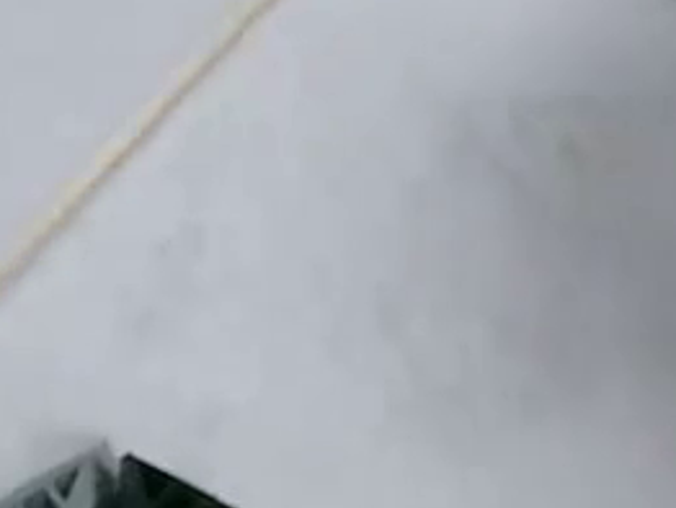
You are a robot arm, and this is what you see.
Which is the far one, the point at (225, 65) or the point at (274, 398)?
the point at (225, 65)
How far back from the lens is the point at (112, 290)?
24.3 centimeters
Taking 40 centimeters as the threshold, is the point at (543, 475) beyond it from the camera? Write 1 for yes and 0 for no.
0
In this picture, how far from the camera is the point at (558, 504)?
20.3 centimeters
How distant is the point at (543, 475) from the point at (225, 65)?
11.7 centimeters
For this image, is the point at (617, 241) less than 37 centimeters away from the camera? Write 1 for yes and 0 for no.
1
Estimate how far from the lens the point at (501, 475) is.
20.7 centimeters
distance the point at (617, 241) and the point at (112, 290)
10.1 centimeters
